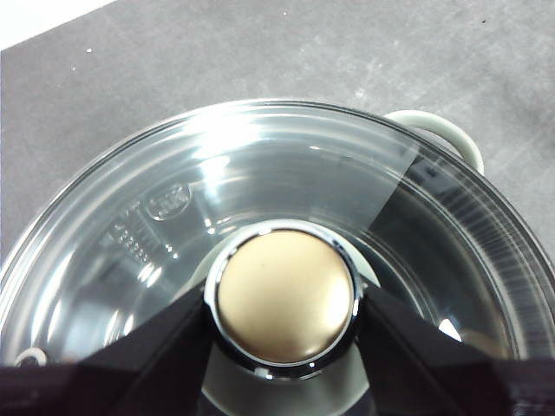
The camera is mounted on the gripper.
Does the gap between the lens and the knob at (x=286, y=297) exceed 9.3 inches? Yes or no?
No
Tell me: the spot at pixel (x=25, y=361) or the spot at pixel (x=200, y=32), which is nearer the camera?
The spot at pixel (x=25, y=361)
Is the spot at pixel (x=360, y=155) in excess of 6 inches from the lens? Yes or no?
Yes
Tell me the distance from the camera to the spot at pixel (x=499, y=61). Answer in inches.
Roughly 16.6 inches
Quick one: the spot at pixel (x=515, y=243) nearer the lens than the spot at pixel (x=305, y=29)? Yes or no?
Yes
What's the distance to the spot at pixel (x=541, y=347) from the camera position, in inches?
Roughly 6.6 inches
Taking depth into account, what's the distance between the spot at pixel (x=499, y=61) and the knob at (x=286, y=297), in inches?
Roughly 17.0 inches
